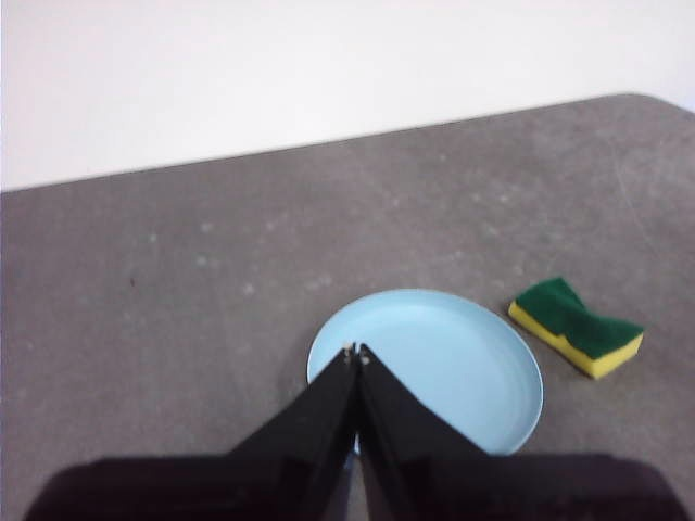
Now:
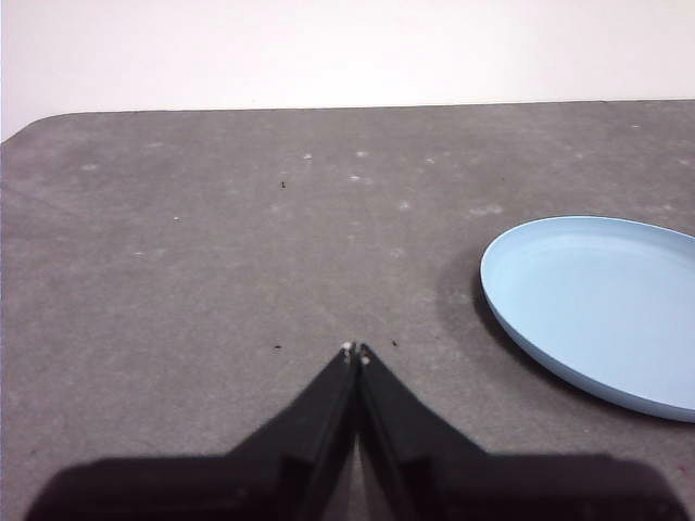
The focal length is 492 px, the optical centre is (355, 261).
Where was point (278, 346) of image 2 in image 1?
hidden
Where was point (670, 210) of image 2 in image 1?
[460, 256]
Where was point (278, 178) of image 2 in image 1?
[127, 274]
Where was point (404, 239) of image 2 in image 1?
[250, 330]
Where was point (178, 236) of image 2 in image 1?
[36, 369]
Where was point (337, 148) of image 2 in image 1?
[182, 222]
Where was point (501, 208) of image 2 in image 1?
[330, 278]
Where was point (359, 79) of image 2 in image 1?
[195, 135]
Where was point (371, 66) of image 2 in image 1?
[205, 123]
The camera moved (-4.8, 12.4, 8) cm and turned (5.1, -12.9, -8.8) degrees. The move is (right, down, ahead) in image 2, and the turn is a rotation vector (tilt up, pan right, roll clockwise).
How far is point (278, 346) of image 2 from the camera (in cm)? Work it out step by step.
Match in image 1: hidden, so can't triangulate
Depth by eye ≈ 30.4 cm
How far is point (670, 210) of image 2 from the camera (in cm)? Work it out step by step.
Match in image 1: (460, 256)
Lens distortion: small
With the camera's turn undone = (460, 256) rotated by (-5.1, 12.9, 8.8) degrees = (580, 328)
Disparity in y = 328 − 210 = 118 px
Pixels from centre = 328 − 261 = 67 px
Depth = (focal length × move down − pixels from centre × move ahead) ÷ disparity = (492 × 12.4 − 67 × 8) ÷ 118 = (6100.8 − 536) ÷ 118 = 5564.8 ÷ 118 = 47.2 cm
